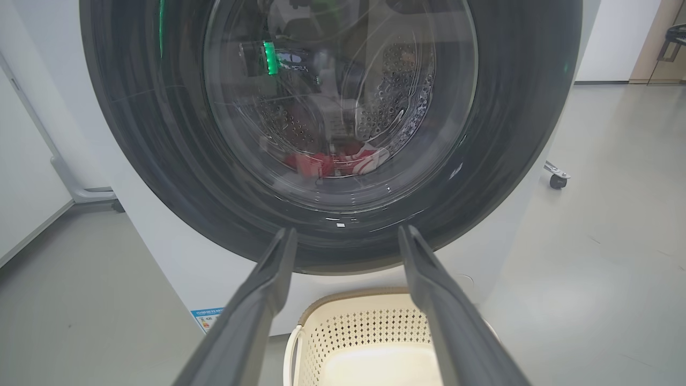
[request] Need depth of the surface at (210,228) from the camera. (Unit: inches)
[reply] About 13.1 inches
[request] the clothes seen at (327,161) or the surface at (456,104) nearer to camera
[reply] The surface at (456,104)
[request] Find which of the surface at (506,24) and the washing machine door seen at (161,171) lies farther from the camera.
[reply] The washing machine door seen at (161,171)
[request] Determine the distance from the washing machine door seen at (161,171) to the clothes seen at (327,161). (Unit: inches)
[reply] About 8.1 inches
